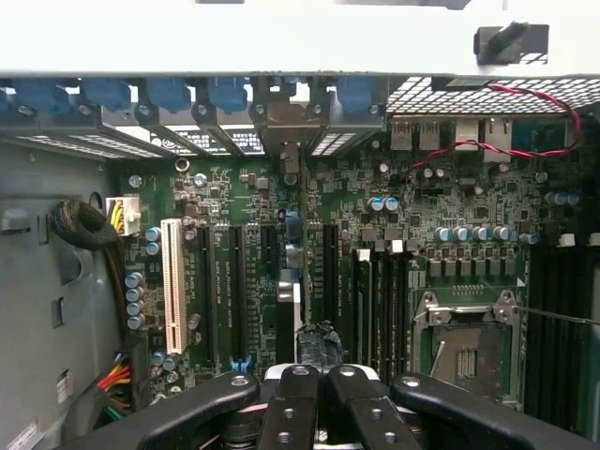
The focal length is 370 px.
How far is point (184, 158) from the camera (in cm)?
23.6
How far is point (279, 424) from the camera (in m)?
0.080
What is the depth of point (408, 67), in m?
0.092
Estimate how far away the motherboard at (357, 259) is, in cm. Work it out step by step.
Real size ≈ 27.4 cm
Edges: (125, 251), (529, 265)
Apparent size = √((529 − 125)² + (265 − 251)²) = 404 px
Distance from the camera = focal length × real size / apparent size = 370 × 27.4 / 404 = 25.1 cm
